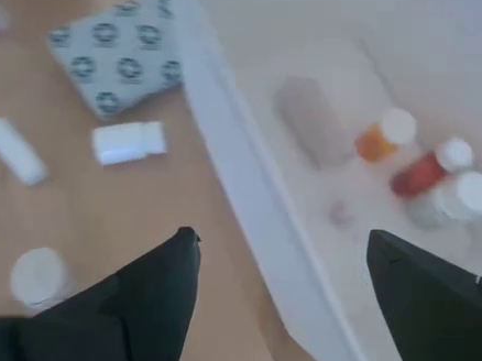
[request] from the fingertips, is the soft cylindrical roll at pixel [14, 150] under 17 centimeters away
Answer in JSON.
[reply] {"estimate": false}
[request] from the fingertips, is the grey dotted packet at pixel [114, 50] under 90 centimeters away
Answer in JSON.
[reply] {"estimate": true}
